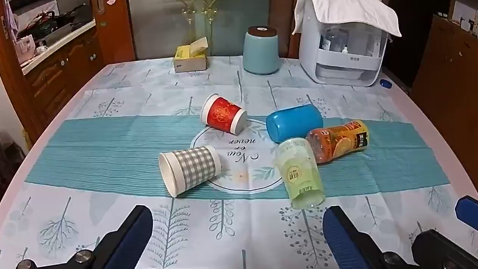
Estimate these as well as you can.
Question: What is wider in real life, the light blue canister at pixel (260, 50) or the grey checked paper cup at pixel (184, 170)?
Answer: the light blue canister

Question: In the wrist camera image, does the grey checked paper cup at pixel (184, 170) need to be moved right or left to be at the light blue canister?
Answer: right

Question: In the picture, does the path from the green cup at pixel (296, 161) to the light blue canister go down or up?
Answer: up

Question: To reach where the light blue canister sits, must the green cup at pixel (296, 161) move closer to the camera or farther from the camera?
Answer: farther

